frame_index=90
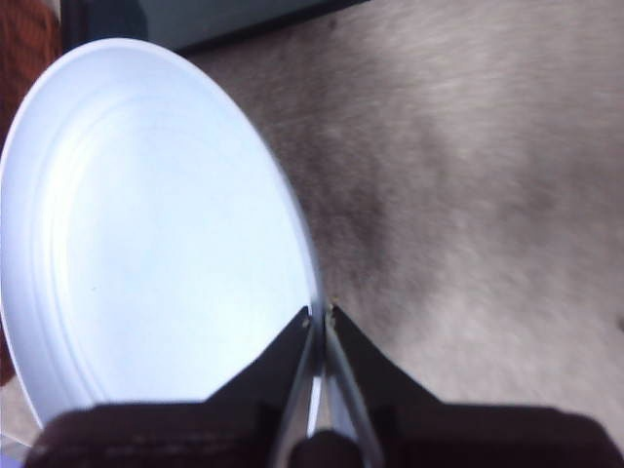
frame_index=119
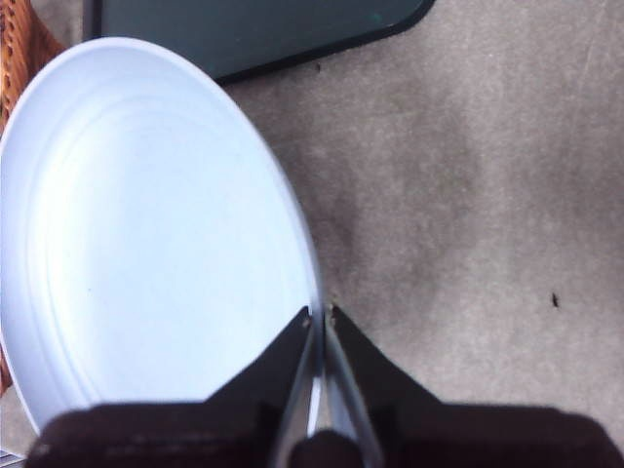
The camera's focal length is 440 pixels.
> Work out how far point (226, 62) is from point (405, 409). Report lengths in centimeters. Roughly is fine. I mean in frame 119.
approx. 26 centimetres
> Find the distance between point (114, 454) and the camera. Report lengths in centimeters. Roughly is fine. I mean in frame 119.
approx. 5 centimetres
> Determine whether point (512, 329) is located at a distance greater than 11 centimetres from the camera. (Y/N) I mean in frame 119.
Y
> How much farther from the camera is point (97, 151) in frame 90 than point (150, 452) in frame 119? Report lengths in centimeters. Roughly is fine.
14 centimetres
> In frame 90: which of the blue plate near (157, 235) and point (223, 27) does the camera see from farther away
point (223, 27)
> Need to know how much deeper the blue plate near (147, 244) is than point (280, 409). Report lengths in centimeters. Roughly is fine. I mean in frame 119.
approx. 12 centimetres
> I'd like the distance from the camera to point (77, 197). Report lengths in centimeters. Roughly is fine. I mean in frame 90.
approx. 21 centimetres
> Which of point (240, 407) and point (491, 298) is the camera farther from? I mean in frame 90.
point (491, 298)
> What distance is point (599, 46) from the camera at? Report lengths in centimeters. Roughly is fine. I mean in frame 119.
approx. 18 centimetres
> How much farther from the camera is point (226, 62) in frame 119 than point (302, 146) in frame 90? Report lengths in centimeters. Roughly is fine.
6 centimetres
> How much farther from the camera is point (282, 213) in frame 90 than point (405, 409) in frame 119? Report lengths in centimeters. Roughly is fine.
9 centimetres
